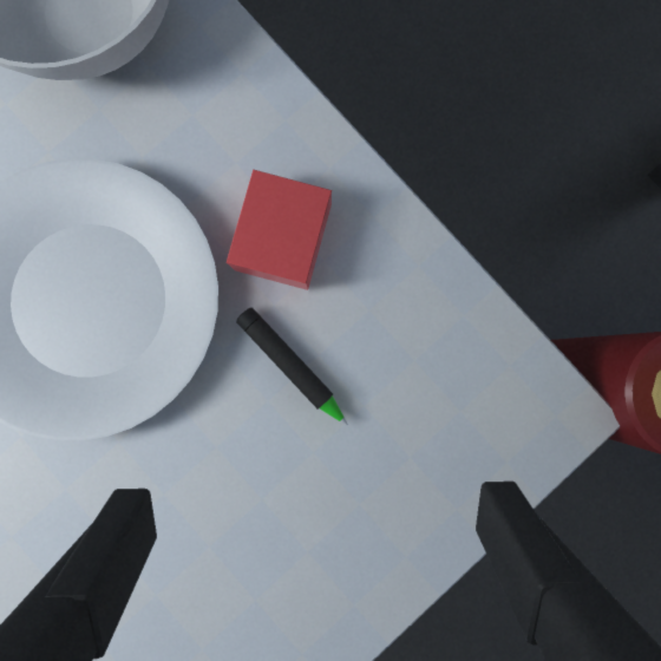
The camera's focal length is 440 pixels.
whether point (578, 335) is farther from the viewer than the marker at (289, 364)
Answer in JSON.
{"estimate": true}
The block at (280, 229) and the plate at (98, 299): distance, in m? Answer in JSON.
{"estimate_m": 0.143}
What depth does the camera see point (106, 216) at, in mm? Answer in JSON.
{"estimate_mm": 316}
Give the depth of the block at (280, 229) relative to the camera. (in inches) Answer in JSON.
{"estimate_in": 11.6}
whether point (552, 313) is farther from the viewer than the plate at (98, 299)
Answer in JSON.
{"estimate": true}
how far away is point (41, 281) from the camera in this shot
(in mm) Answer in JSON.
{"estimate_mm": 316}
